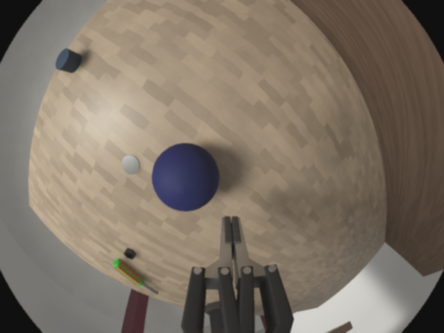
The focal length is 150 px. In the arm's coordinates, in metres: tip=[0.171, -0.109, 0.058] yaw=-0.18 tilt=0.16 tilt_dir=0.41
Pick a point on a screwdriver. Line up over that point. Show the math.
Screwdriver: pixel (131, 274)
Where the gripper would land: (220, 190)
Gap right in the picture ≈ -0.171 m
Gap up in the picture ≈ -0.176 m
Picture right, in the arm's axes = (cos(yaw), sin(yaw)) = (cos(-0.18), sin(-0.18)) = (0.984, -0.179)
Picture up, in the arm's axes = (-sin(yaw), cos(yaw)) = (0.179, 0.984)
Move = gap right × picture right + gap up × picture up = -0.171 × (0.984, -0.179) + (-0.176) × (0.179, 0.984) = (-0.200, -0.143) m
Goal = tip + move = (0.171, -0.109) + (-0.200, -0.143) = (-0.029, -0.252) m
Distance to move = √((-0.200)² + (-0.143)²) = 0.246 m
Lined up already (within 0.02 m)? 0.246 ≥ 0.02, so no
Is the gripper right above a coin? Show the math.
Coin: pixel (130, 164)
Where the gripper would land: (220, 190)
Gap right in the picture ≈ -0.111 m
Gap up in the picture ≈ 0.037 m
Picture right, in the arm's axes = (cos(yaw), sin(yaw)) = (cos(-0.18), sin(-0.18)) = (0.984, -0.179)
Picture up, in the arm's axes = (-sin(yaw), cos(yaw)) = (0.179, 0.984)
Move = gap right × picture right + gap up × picture up = -0.111 × (0.984, -0.179) + 0.037 × (0.179, 0.984) = (-0.103, 0.056) m
Goal = tip + move = (0.171, -0.109) + (-0.103, 0.056) = (0.068, -0.053) m
Distance to move = √((-0.103)² + 0.056²) = 0.117 m
Lined up (within 0.02 m)? 0.117 ≥ 0.02, so no
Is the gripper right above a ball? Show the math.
Ball: pixel (185, 177)
Where the gripper would land: (220, 190)
Gap right in the picture ≈ -0.035 m
Gap up in the picture ≈ 0.042 m
Picture right, in the arm's axes = (cos(yaw), sin(yaw)) = (cos(-0.18), sin(-0.18)) = (0.984, -0.179)
Picture up, in the arm's axes = (-sin(yaw), cos(yaw)) = (0.179, 0.984)
Move = gap right × picture right + gap up × picture up = -0.035 × (0.984, -0.179) + 0.042 × (0.179, 0.984) = (-0.027, 0.048) m
Goal = tip + move = (0.171, -0.109) + (-0.027, 0.048) = (0.144, -0.061) m
Distance to move = √((-0.027)² + 0.048²) = 0.055 m
Lined up (within 0.02 m)? 0.055 ≥ 0.02, so no
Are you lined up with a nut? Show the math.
Nut: pixel (131, 252)
Where the gripper would land: (220, 190)
Gap right in the picture ≈ -0.150 m
Gap up in the picture ≈ -0.115 m
Picture right, in the arm's axes = (cos(yaw), sin(yaw)) = (cos(-0.18), sin(-0.18)) = (0.984, -0.179)
Picture up, in the arm's axes = (-sin(yaw), cos(yaw)) = (0.179, 0.984)
Move = gap right × picture right + gap up × picture up = -0.150 × (0.984, -0.179) + (-0.115) × (0.179, 0.984) = (-0.168, -0.086) m
Goal = tip + move = (0.171, -0.109) + (-0.168, -0.086) = (0.003, -0.195) m
Distance to move = √((-0.168)² + (-0.086)²) = 0.189 m
Lined up (within 0.02 m)? 0.189 ≥ 0.02, so no
